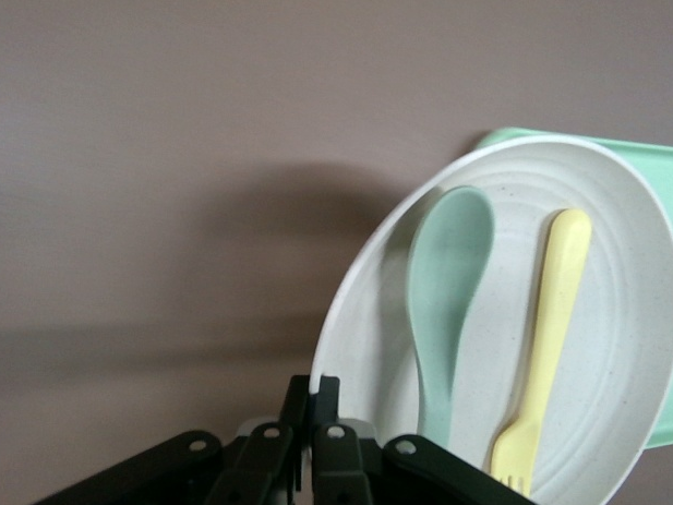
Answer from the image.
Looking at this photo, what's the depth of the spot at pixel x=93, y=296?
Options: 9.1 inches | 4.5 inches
9.1 inches
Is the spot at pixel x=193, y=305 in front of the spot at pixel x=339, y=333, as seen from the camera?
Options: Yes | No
No
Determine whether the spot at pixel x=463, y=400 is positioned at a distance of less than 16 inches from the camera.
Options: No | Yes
Yes
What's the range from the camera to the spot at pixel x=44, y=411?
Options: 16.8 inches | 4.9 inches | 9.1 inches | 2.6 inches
9.1 inches
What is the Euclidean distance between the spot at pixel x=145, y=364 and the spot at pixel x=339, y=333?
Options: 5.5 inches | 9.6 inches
5.5 inches
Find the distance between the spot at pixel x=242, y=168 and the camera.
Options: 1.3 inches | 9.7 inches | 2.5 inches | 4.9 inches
9.7 inches
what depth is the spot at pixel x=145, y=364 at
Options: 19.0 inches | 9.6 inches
9.6 inches
